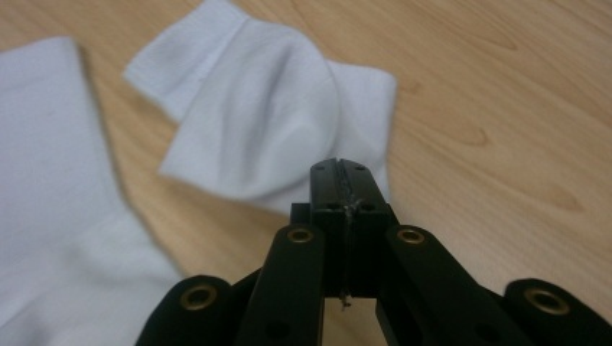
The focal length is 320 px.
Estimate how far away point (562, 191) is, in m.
0.148
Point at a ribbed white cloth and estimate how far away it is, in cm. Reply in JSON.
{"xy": [217, 51], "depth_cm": 15.8}
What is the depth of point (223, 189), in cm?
13.0
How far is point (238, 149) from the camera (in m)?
0.127
